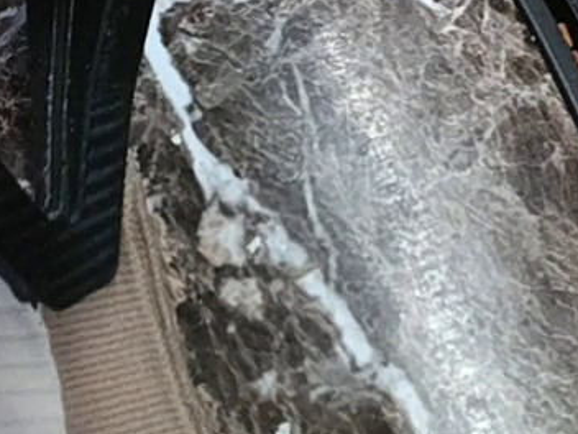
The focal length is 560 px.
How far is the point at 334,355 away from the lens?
12.1 cm

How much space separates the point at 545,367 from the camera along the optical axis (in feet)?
0.405

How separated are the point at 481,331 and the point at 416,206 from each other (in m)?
0.033

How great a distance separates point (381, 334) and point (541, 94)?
0.251ft

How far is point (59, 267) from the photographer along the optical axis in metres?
0.090

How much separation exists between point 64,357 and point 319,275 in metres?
0.058

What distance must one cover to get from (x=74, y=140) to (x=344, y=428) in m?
0.082

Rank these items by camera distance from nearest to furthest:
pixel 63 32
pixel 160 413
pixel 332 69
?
pixel 63 32
pixel 160 413
pixel 332 69

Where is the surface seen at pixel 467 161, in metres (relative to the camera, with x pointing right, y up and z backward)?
(0.043, 0.013, -0.133)

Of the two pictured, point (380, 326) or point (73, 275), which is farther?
point (380, 326)

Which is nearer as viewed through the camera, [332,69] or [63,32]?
[63,32]

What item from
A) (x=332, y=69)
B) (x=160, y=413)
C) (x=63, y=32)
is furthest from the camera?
(x=332, y=69)

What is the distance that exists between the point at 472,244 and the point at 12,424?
0.367 feet

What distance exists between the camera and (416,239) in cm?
12.8

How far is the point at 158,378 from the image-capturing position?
11.3 cm

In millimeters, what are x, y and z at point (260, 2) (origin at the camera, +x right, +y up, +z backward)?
(-7, 55, -138)

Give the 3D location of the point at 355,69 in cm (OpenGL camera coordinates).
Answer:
(1.7, 3.6, -13.6)

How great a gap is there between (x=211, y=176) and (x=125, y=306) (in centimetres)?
3.5

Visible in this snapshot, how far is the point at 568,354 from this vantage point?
0.408ft

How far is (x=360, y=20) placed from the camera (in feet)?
0.456

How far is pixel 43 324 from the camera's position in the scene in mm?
112

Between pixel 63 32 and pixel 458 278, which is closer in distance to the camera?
pixel 63 32

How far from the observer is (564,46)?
14.2 centimetres
